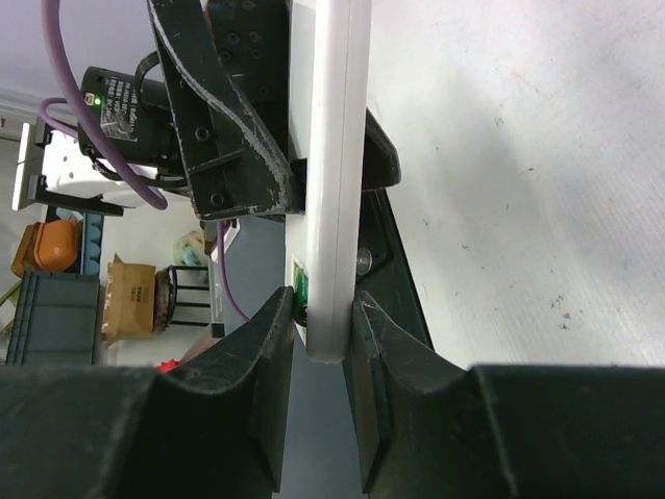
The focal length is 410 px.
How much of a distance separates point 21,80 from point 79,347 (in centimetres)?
162.6

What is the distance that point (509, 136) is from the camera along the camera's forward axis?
0.317 meters

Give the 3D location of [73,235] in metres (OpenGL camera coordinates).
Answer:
(-1.549, 0.082, -2.424)

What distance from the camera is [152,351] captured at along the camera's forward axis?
7.309 ft

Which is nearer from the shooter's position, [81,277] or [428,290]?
[428,290]

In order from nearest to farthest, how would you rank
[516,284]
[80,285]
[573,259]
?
[573,259], [516,284], [80,285]

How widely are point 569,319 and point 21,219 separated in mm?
3077

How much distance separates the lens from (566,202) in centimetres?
27.4

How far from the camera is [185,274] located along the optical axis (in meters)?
2.350

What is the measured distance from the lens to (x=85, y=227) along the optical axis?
2.479m

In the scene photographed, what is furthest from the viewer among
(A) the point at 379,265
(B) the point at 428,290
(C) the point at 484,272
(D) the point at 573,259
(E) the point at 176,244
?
(E) the point at 176,244

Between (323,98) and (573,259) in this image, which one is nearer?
(323,98)

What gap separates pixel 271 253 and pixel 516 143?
0.439 metres

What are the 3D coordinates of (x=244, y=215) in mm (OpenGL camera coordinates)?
(-35, 14, -165)

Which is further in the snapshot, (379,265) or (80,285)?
(80,285)

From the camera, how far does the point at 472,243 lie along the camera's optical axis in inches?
13.19

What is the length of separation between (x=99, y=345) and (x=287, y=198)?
2.411m

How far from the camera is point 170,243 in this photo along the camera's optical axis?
8.581 feet

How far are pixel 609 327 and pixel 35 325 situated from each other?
2.517 m

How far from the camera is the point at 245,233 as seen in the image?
2.561 feet

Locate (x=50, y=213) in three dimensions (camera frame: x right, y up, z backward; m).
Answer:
(-1.760, 0.228, -2.524)

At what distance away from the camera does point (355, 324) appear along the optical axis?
0.387 feet

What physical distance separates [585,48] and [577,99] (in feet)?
0.115
